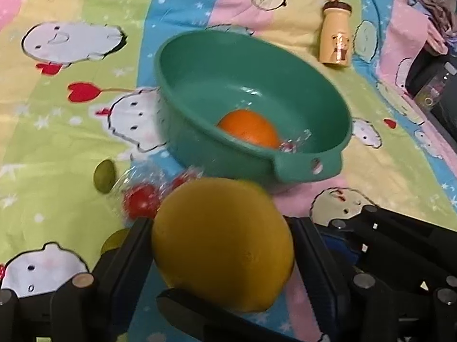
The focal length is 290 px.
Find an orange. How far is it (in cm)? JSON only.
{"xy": [245, 124], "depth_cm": 26.5}
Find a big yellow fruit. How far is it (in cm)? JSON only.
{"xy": [223, 245], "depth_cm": 9.0}
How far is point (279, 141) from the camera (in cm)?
28.2
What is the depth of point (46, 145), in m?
0.24
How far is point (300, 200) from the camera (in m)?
0.28
